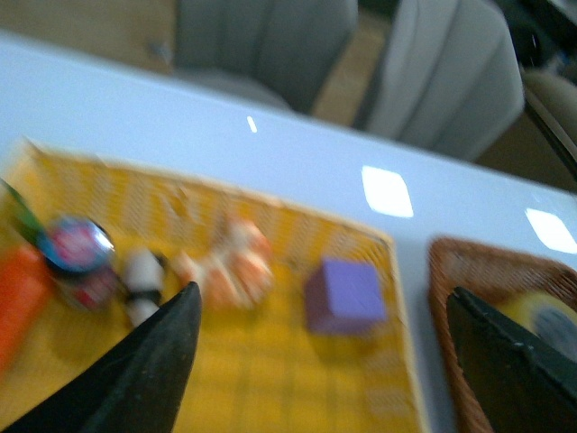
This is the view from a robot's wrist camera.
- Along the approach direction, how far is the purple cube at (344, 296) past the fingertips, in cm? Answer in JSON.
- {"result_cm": 17.9}
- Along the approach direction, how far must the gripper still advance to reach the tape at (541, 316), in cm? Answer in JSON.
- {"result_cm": 20.9}
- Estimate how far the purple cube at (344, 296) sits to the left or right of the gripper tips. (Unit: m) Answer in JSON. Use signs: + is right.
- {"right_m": 0.045}
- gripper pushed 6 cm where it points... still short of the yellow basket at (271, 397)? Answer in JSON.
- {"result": true}
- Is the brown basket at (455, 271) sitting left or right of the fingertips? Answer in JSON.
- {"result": "right"}
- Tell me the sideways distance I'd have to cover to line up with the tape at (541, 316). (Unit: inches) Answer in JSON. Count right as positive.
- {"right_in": 10.7}
